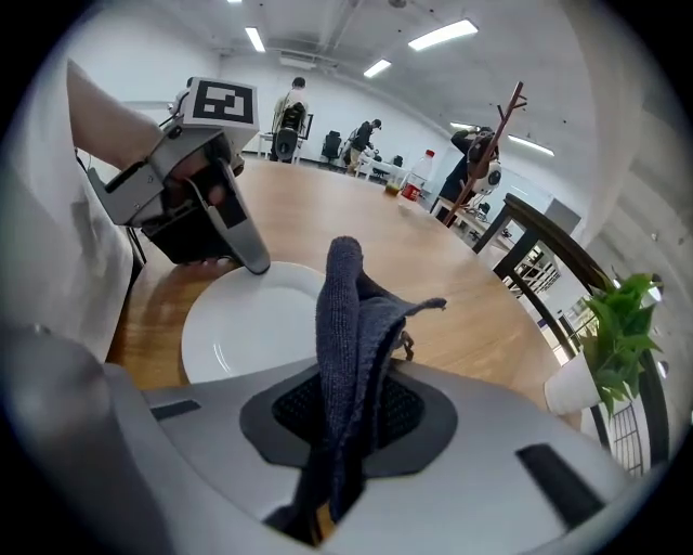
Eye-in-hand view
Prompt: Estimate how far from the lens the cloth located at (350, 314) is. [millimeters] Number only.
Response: 81

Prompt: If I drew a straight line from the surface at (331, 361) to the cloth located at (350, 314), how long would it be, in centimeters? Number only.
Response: 2.4

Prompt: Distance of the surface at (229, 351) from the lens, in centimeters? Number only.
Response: 10.4

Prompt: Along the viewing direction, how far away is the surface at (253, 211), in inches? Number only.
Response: 9.8

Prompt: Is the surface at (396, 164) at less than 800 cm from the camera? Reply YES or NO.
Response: YES

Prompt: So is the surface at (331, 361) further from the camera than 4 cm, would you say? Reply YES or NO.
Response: YES

